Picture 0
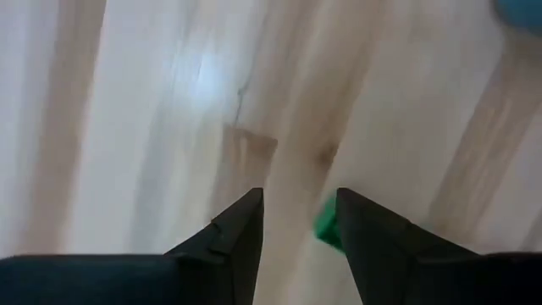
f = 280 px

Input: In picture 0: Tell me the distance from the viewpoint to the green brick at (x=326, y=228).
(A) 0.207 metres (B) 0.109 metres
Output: A
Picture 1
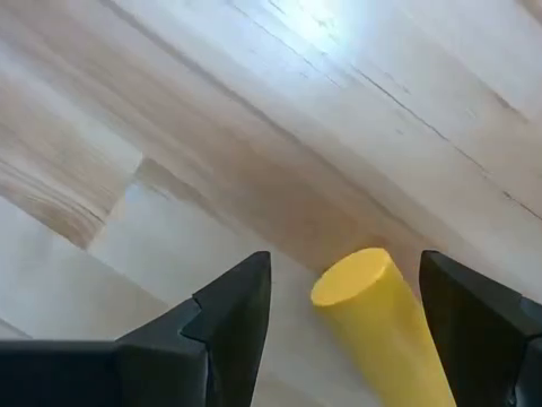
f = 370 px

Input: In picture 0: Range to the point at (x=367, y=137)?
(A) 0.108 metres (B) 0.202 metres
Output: B
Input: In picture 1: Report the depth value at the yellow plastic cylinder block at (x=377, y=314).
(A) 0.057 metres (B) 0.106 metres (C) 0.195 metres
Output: B
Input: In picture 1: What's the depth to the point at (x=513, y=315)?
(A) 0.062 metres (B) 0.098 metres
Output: A
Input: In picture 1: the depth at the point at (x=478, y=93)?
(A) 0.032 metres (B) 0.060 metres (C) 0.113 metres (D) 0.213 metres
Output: C
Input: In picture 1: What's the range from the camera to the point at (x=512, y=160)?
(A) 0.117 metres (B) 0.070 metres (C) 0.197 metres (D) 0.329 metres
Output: A
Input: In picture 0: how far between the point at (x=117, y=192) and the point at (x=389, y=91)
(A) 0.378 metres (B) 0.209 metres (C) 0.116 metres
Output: B
